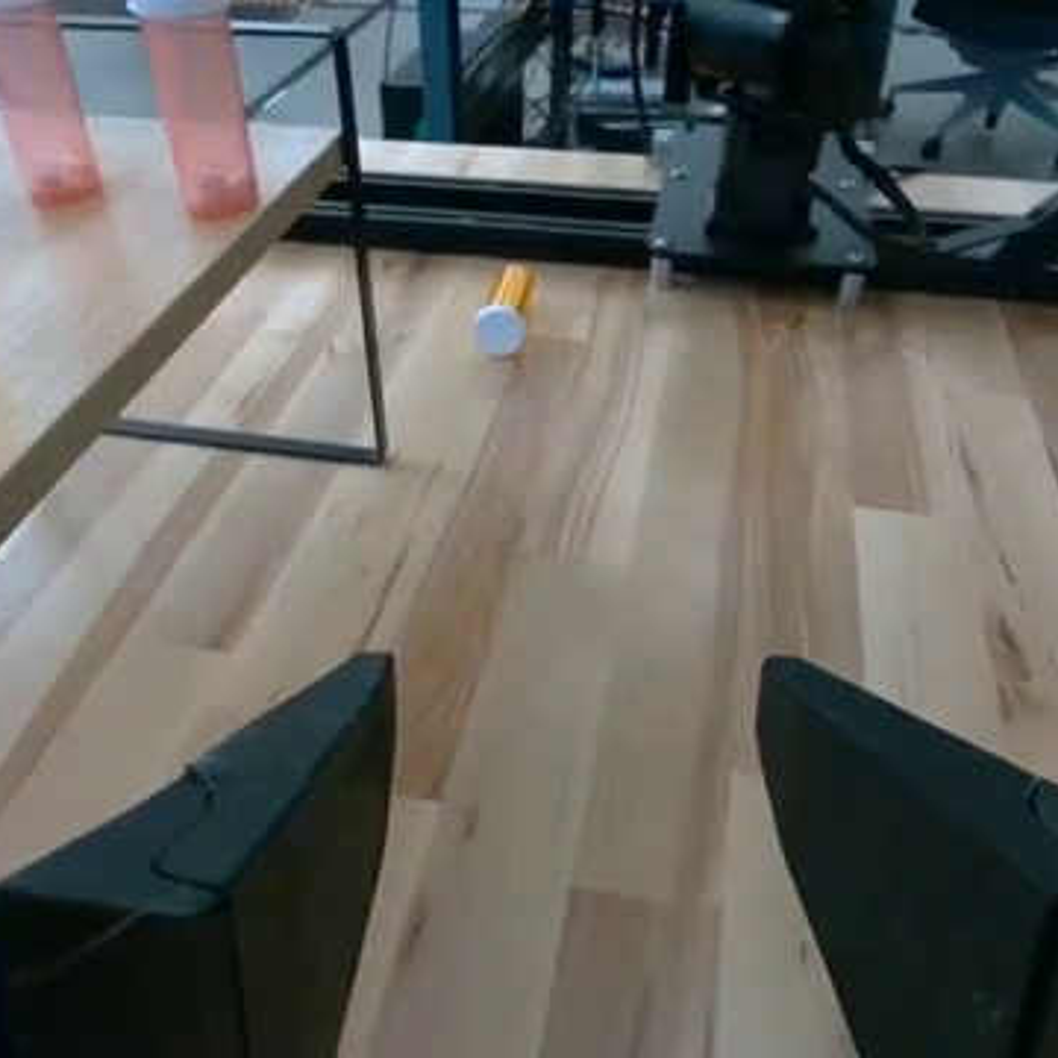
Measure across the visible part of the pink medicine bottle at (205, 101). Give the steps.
Physical size ≈ 2.2 cm
Edges: (163, 114), (239, 92)
Size in pixels = √((239 - 163)² + (114 - 92)²) = 79 px
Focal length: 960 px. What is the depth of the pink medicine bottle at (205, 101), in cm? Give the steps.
Depth = focal length · physical size / size in pixels = 960 · 2.2 / 79 = 26.7 cm
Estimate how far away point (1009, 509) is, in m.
0.398
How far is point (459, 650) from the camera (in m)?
0.345
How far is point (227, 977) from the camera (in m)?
0.056
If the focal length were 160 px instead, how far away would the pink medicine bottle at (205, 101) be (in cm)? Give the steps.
Depth = focal length · physical size / size in pixels = 160 · 2.2 / 79 = 4.5 cm
